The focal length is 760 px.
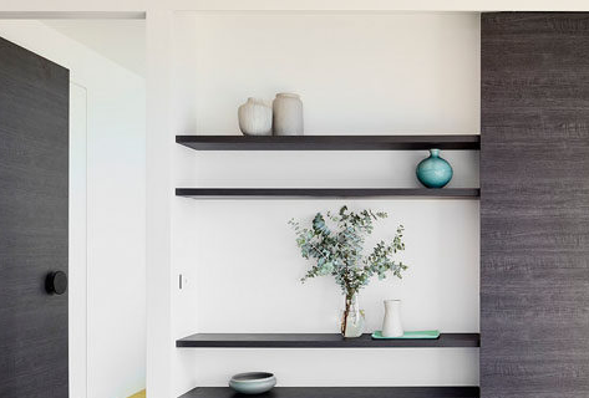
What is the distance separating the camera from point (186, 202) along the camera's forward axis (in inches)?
147

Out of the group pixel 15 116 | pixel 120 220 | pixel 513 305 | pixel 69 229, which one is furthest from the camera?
pixel 120 220

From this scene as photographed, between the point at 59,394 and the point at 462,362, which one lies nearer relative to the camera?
the point at 462,362

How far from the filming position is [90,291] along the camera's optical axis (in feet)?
17.7

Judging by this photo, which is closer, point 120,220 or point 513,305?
point 513,305

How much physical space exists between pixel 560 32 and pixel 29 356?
3.15 m

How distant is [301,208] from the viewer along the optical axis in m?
3.81

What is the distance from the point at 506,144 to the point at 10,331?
263 centimetres

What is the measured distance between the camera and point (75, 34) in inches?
199

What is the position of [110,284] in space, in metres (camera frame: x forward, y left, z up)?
(5.71, 1.35, -0.63)

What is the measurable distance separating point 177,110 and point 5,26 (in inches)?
56.6

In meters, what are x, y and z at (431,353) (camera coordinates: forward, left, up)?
(3.67, -0.68, -0.77)

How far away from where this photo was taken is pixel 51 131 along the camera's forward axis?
4.44 metres

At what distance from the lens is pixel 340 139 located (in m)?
3.52

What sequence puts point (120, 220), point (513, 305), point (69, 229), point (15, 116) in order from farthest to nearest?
point (120, 220) → point (69, 229) → point (15, 116) → point (513, 305)

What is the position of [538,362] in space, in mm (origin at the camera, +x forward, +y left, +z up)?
(3329, -1109, -744)

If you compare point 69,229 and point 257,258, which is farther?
point 69,229

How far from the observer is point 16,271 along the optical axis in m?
4.04

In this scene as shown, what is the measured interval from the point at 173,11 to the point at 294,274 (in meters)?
1.37

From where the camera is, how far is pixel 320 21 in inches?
151

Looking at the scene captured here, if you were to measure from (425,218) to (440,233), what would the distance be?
105 millimetres

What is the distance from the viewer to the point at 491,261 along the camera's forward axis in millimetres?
3385

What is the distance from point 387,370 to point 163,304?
1.13 m
